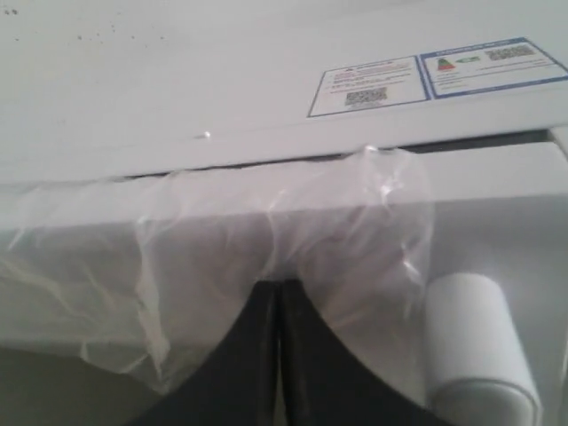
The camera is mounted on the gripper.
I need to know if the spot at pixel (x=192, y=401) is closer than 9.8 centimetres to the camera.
yep
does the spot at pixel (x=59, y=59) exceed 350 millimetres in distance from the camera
yep
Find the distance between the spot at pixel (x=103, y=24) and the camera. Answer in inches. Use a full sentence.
In camera coordinates, the spot at pixel (x=103, y=24) has a depth of 17.7 inches.
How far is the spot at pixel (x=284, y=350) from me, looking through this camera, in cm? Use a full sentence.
The spot at pixel (x=284, y=350) sits 9.9 centimetres from the camera.
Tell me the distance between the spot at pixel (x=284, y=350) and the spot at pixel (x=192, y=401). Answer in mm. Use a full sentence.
Measured in 3D, the distance from the spot at pixel (x=284, y=350) to the spot at pixel (x=192, y=401) is 38 millimetres.
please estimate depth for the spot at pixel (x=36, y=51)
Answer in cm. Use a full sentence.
The spot at pixel (x=36, y=51) has a depth from the camera of 47.2 centimetres.
